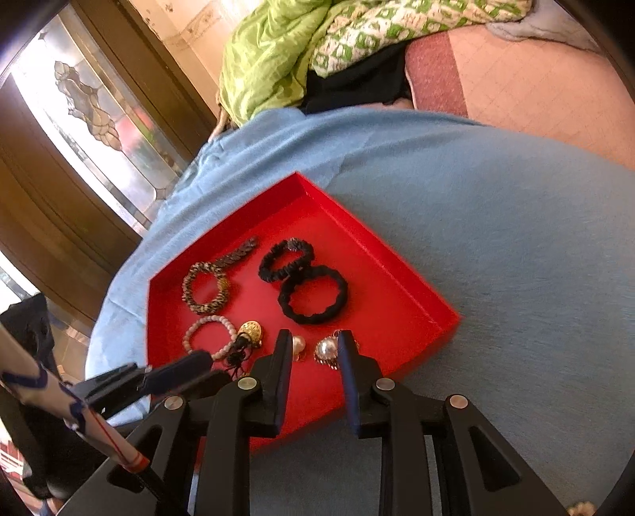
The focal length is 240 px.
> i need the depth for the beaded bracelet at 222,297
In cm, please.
23.1 cm
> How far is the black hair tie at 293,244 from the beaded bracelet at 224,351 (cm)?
11.8 cm
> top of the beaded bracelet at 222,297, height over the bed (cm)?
3.1 cm
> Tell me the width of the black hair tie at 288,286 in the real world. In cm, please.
5.5 cm
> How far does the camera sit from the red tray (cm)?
16.2 cm
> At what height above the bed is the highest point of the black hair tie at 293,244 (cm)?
2.0 cm
